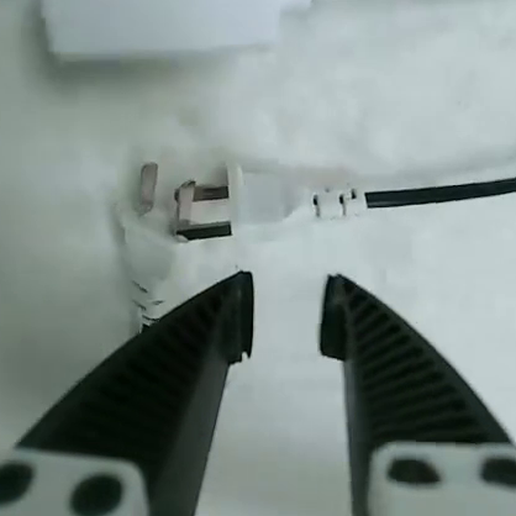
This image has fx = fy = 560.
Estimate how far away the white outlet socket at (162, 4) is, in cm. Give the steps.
Actual span ≈ 6.2 cm
Edges: (41, 4), (309, 4)
Span in pixels = 309 - 41 = 268 px
Depth = focal length × actual span / span in pixels = 560 × 6.2 / 268 = 13.0 cm
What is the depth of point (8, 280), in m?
0.187
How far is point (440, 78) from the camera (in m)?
0.150
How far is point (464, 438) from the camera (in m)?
0.083
